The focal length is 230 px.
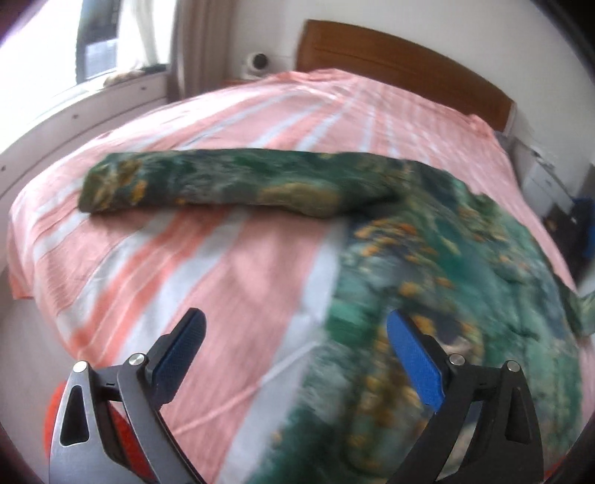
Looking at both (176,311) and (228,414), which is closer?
(228,414)

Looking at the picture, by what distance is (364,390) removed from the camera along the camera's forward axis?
5.18 inches

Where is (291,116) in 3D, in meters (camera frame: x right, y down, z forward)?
(-0.010, -0.364, 0.563)

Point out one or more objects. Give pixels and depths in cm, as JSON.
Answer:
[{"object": "jacket", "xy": [465, 268], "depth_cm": 22.5}, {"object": "striped bedspread", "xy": [231, 283], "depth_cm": 20.9}]

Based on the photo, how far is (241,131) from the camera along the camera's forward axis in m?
0.444

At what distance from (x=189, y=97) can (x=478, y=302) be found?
211.1cm

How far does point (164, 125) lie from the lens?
0.446 meters

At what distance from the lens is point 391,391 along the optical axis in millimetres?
131

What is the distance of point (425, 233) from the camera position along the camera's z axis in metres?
0.247

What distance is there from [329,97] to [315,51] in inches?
36.17

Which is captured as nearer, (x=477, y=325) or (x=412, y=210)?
(x=477, y=325)

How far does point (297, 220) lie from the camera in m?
0.283

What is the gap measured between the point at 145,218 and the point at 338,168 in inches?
10.48

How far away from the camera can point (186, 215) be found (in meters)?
0.257

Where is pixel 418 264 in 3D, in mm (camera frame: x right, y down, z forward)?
(130, 17, 216)

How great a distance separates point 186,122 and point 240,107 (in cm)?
17.0

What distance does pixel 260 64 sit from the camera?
4.826 ft

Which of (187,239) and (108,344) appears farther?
(187,239)
